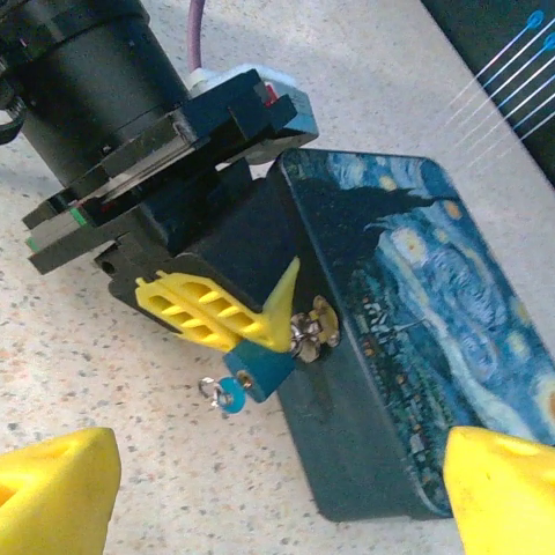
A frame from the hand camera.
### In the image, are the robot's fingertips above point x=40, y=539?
yes

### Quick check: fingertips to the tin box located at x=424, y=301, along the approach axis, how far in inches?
4.8

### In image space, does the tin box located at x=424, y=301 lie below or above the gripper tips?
above

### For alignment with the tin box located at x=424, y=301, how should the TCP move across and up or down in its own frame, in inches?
right by 2.7, down by 1.2

